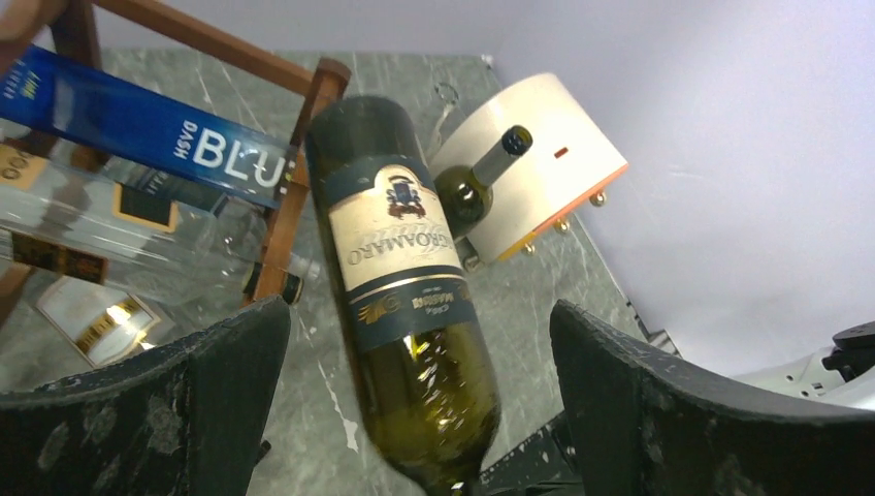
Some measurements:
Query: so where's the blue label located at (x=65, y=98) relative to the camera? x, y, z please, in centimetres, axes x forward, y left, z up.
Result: [33.7, 28.4, 11.6]
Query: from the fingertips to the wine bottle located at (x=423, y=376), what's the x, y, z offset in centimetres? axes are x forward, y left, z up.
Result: [5.8, 0.0, -4.1]
